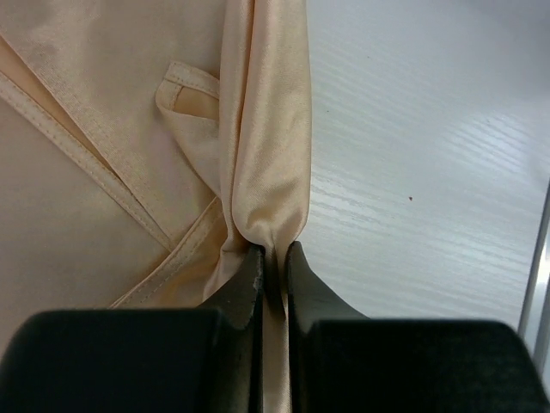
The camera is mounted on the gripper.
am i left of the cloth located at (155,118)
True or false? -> false
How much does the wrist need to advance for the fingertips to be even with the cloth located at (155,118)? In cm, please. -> The cloth located at (155,118): 4.2 cm.
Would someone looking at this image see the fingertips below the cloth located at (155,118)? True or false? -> True.
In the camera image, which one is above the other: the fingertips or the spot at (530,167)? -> In the camera image, the spot at (530,167) is above the fingertips.
